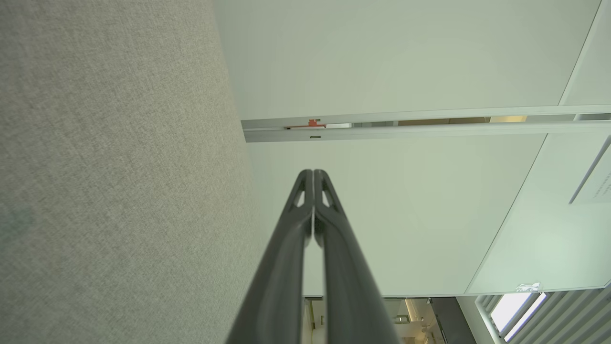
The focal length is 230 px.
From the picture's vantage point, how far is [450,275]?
1.074 m

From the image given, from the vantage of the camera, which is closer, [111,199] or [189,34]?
[111,199]

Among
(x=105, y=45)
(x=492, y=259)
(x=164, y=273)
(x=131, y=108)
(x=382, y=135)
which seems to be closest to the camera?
(x=105, y=45)

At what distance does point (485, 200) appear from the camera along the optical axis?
2.763 feet

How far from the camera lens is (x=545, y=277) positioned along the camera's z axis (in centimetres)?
109.1

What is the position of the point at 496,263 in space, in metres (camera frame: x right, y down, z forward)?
(0.887, 0.457, 1.035)

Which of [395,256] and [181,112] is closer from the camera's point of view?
[181,112]

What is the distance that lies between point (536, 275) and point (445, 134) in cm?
102.6

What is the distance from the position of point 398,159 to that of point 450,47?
34.8 centimetres

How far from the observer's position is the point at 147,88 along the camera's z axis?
0.619ft

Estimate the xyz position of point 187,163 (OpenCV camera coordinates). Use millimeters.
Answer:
(-120, -1, 239)

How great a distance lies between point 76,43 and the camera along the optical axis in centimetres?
13.2

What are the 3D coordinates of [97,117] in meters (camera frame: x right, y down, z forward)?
(-0.133, -0.030, 0.146)

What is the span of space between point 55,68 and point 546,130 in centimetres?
104.7

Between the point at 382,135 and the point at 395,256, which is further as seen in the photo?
the point at 395,256

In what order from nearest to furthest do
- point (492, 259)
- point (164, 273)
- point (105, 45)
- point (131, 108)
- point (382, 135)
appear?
point (105, 45), point (131, 108), point (164, 273), point (382, 135), point (492, 259)

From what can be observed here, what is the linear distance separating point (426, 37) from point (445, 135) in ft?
0.982

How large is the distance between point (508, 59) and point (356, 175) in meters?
0.532

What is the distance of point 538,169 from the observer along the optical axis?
2.539 feet

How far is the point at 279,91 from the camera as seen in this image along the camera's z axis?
685 mm

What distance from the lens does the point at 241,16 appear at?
0.587 metres

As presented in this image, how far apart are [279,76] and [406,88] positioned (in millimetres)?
366

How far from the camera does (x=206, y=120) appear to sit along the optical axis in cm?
28.0
